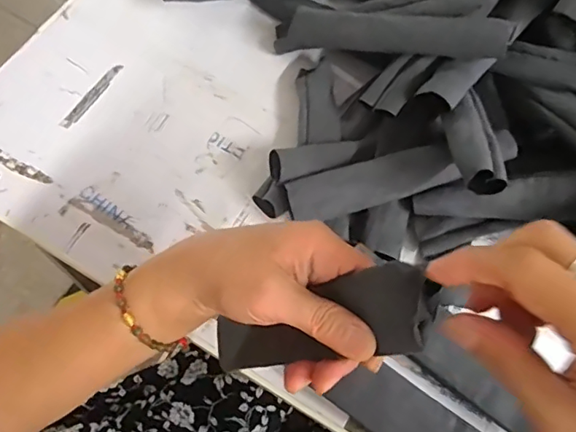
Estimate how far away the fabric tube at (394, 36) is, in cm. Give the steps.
Edges: (286, 30), (510, 36)
Real span ≈ 19.4 cm
Span in the image = sqrt((510 - 286)^2 + (36 - 30)^2) = 224 px
Focal length ≈ 530 px
Depth = focal length * real span / span in the image = 530 * 19.4 / 224 = 45.9 cm
